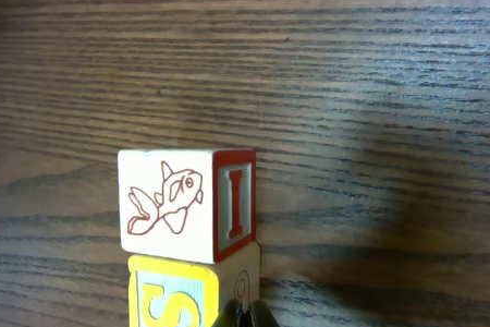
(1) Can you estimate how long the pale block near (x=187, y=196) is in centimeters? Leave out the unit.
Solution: 4.1
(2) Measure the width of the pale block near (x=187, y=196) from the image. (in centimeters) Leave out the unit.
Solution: 2.9
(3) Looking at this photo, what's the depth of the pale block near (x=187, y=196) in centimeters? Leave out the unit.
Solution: 9.1
